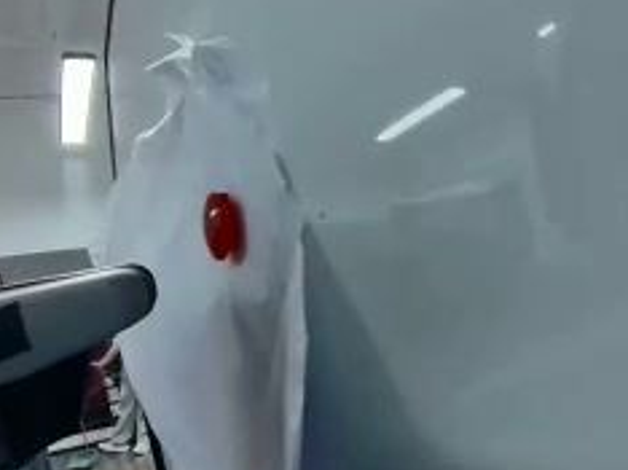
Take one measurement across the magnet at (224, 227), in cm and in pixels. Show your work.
True size ~ 2.9 cm
Opposite edges: (224, 192), (224, 261)
Size in pixels = 261 - 192 = 69 px
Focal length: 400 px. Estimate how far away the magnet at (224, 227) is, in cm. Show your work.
Depth = focal length * true size / size in pixels = 400 * 2.9 / 69 = 16.8 cm
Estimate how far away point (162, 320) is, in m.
0.248
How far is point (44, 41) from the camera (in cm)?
278.3
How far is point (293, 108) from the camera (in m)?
0.116
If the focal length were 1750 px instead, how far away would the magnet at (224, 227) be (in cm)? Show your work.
Depth = focal length * true size / size in pixels = 1750 * 2.9 / 69 = 73.6 cm
